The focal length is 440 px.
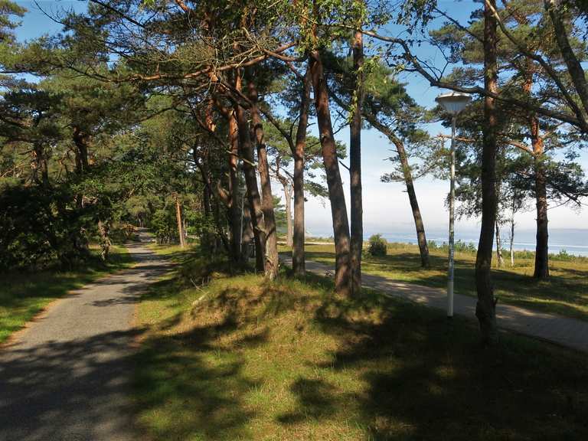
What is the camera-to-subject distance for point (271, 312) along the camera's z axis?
336 inches

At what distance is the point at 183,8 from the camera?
414 inches

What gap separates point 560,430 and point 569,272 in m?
21.2

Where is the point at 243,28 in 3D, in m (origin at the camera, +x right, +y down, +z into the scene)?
(-0.94, -3.59, 8.19)

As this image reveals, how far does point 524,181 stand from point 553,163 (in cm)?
128

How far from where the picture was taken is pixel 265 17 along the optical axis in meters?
8.66

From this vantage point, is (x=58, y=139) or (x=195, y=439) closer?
(x=195, y=439)

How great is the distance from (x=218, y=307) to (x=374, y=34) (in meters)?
6.22

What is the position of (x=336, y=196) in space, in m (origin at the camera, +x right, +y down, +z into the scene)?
(0.97, -0.55, 9.97)

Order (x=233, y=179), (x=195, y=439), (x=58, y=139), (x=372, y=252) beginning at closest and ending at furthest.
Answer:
1. (x=195, y=439)
2. (x=233, y=179)
3. (x=58, y=139)
4. (x=372, y=252)

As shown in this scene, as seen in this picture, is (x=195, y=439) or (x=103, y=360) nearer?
(x=195, y=439)

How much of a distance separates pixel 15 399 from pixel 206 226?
17172mm

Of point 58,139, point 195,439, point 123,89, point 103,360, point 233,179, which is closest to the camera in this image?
point 195,439

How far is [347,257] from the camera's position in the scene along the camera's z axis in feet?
32.3

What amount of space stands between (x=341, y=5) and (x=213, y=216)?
17.1 m

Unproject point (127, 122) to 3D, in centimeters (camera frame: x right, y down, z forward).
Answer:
(-496, -291, 1302)

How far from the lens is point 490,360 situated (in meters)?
5.86

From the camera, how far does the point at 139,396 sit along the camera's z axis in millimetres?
5285

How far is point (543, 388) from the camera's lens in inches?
202

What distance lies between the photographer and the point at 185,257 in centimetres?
2980

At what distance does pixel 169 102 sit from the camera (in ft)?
46.6

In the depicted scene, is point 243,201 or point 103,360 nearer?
point 103,360

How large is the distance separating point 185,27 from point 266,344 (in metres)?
7.25
